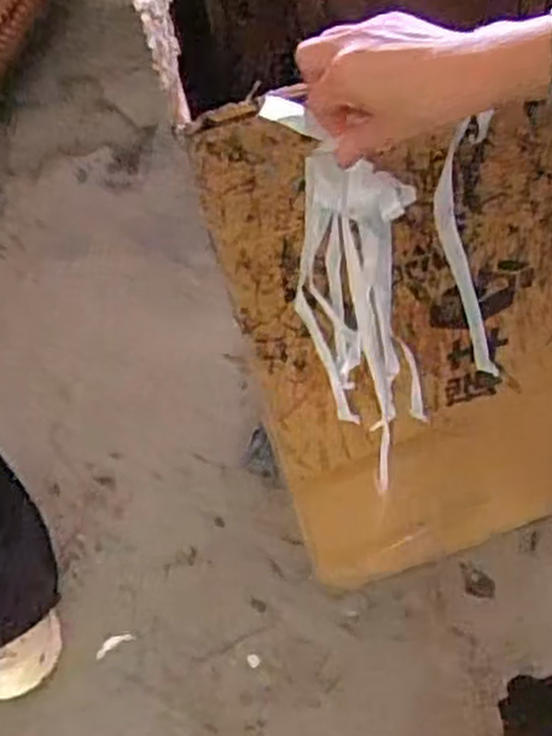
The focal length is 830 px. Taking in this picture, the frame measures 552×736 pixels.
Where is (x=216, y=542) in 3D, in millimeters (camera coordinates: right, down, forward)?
(-95, 287, 1437)

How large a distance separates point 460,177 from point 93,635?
105.5 cm

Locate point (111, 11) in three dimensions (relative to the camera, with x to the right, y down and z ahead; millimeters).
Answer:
(-416, -906, 2099)

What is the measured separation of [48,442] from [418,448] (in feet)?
2.58

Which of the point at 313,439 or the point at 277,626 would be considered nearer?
the point at 313,439

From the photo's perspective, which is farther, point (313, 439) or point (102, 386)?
point (102, 386)

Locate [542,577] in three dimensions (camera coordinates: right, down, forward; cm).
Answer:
(43.0, 33.5, 133.6)

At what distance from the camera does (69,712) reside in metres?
1.39

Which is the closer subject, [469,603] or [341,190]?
[341,190]

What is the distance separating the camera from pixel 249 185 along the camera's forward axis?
0.61 meters

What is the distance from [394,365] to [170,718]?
2.368 feet

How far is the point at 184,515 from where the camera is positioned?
1498 mm

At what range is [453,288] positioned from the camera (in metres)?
0.79

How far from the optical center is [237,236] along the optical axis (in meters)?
0.65

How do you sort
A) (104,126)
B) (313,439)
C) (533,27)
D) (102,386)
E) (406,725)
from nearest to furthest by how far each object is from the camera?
(533,27), (313,439), (406,725), (102,386), (104,126)

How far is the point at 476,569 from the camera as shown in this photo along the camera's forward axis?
1.34 m

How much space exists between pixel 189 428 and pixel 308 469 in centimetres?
50.7

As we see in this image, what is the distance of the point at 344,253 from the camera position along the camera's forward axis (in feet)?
2.26

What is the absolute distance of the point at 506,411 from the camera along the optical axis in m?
1.04

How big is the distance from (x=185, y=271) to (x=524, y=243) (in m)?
1.06

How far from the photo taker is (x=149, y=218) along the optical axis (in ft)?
6.50

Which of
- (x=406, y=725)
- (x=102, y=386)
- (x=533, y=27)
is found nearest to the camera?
(x=533, y=27)

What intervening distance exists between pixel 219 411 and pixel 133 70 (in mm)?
962
